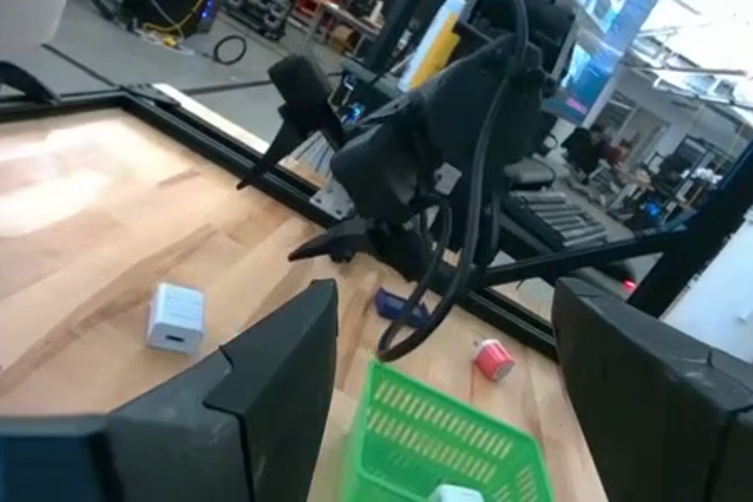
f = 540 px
* **gripper-frame in-plane end effector move to the white charger near x=178, y=307 (cm; count left and down as positive):** (+17.5, +15.1)
* **the white charger near x=178, y=307 observed depth (cm):** 39.9
